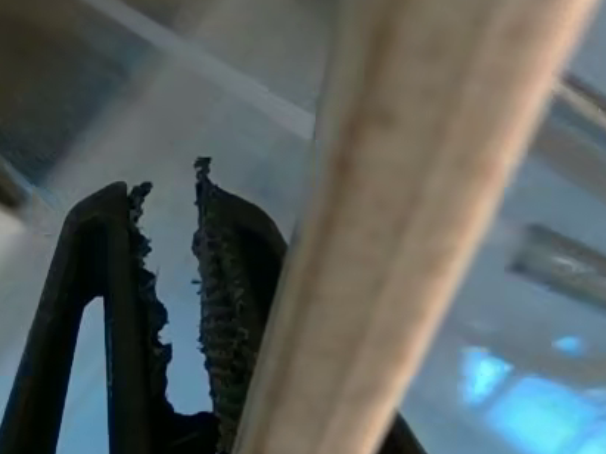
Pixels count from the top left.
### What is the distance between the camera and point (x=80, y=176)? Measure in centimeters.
It's 57.0 centimeters away.

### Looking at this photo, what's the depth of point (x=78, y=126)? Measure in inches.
Roughly 22.8 inches from the viewpoint.

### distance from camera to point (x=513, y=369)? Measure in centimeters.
Estimated at 60.6 centimeters.

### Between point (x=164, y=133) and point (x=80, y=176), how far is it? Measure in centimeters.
Approximately 7.3 centimeters.

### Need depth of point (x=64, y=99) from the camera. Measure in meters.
Depth: 0.582 meters.

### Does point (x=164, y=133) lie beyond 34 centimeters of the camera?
Yes

